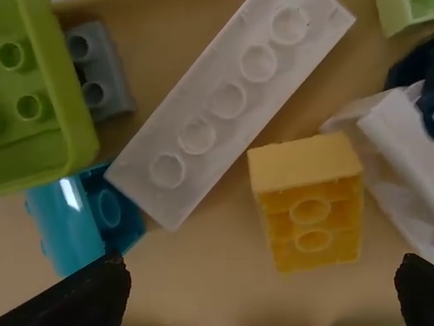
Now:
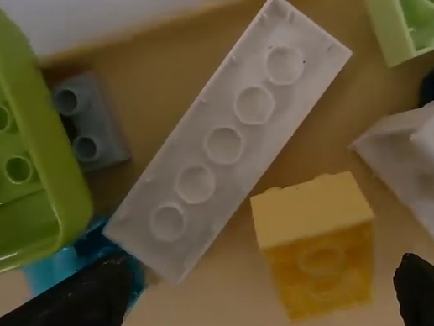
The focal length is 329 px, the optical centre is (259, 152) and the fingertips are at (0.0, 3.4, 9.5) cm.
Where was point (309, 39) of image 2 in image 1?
[314, 3]
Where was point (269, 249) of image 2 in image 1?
[264, 195]
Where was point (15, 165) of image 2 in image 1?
[25, 105]
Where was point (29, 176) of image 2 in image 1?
[38, 114]
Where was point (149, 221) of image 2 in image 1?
[148, 169]
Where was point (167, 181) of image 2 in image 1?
[169, 132]
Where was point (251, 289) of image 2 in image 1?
[242, 242]
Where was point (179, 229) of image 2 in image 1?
[178, 178]
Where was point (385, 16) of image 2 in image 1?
out of view
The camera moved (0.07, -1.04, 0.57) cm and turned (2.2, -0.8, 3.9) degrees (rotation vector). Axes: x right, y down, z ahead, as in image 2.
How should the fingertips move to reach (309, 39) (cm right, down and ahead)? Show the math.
In image 1: (314, 3)
Lens distortion: small
Corrected for the turn = (314, 3) rotated by (-2.2, 0.8, -3.9) degrees = (308, 14)
Disparity in y = 14 − 39 = -25 px
Pixels from centre = 14 − 152 = -138 px
Depth = (focal length × move down − pixels from centre × move ahead) ÷ disparity = (329 × (-1.04) − (-138) × 0.57) ÷ (-25) = (-342.16 − (-78.66)) ÷ (-25) = -263.5 ÷ (-25) = 10.5 cm
Right of the camera = (x − centre x) × depth ÷ focal length = (309 − 259) × 10.5 ÷ 329 = 1.6 cm
Down from the camera = (y − centre y) × depth ÷ focal length = (39 − 152) × 10.5 ÷ 329 = -3.6 cm
From the fingertips = (right, down, depth) − fingertips = (1.6, -3.6, 10.5) − (0.0, 3.4, 9.5) = (1.6, -7.0, 1.0) cm
Between the fingers? no
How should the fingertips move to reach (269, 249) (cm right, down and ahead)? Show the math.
In image 1: (264, 195)
Lens distortion: small
Corrected for the turn = (264, 195) rotated by (-2.2, 0.8, -3.9) degrees = (272, 207)
Disparity in y = 207 − 249 = -42 px
Pixels from centre = 207 − 152 = 55 px
Depth = (focal length × move down − pixels from centre × move ahead) ÷ disparity = (329 × (-1.04) − 55 × 0.57) ÷ (-42) = (-342.16 − 31.35) ÷ (-42) = -373.51 ÷ (-42) = 8.9 cm
Right of the camera = (x − centre x) × depth ÷ focal length = (269 − 259) × 8.9 ÷ 329 = 0.3 cm
Down from the camera = (y − centre y) × depth ÷ focal length = (249 − 152) × 8.9 ÷ 329 = 2.6 cm
From the fingertips = (right, down, depth) − fingertips = (0.3, 2.6, 8.9) − (0.0, 3.4, 9.5) = (0.3, -0.8, -0.6) cm
Between the fingers? yes
